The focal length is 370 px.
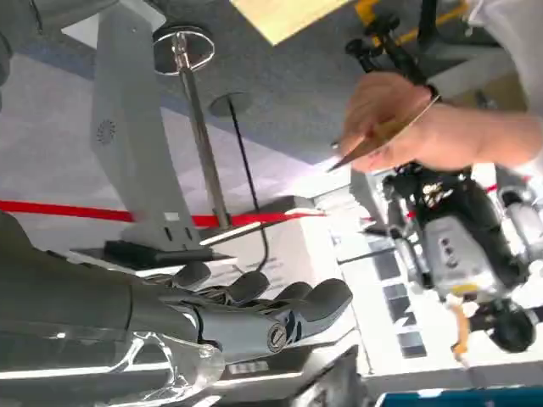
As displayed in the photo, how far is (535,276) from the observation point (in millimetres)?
1498

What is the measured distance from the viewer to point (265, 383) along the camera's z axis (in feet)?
18.478

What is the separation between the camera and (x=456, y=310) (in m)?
1.727

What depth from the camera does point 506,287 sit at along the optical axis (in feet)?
5.315
